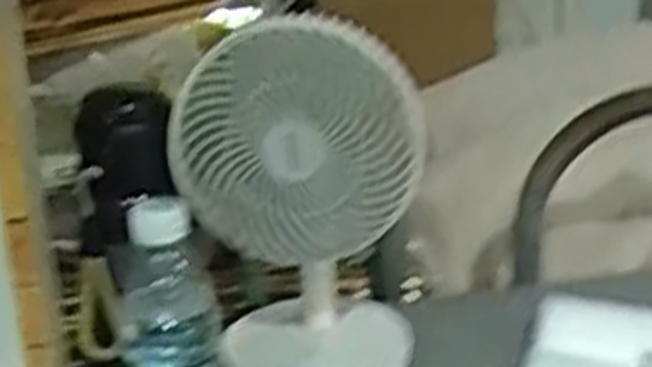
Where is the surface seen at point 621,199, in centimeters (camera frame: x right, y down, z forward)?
(30.5, 1.7, 117.6)

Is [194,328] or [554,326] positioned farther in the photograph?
[554,326]

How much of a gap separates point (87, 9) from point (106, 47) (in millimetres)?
30

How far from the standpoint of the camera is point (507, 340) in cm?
84.2

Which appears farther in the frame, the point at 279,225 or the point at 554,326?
the point at 554,326

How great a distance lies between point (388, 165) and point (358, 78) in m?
0.057

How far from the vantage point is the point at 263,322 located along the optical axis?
836mm

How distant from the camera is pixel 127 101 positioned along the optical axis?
73.3 cm

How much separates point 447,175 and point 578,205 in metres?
0.141

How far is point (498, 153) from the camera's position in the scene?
4.019 ft

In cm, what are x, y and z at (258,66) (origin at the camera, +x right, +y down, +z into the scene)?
(-4.3, -7.4, 71.9)

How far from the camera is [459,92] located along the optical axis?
48.43 inches

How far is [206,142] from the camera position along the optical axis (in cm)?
73.2

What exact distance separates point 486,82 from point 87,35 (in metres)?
0.572

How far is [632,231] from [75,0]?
1.981 ft

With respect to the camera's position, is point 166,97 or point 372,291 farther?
point 372,291

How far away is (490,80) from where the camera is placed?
48.69 inches

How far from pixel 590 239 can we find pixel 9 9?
2.100ft

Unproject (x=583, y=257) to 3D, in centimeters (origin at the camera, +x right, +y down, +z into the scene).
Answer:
(24.9, 7.1, 109.6)

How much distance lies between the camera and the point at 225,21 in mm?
799

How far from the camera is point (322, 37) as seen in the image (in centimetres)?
72.4

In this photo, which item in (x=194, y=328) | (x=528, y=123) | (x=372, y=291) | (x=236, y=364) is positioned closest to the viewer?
(x=194, y=328)

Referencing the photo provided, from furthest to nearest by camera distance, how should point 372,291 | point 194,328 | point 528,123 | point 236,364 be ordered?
point 528,123 > point 372,291 > point 236,364 > point 194,328
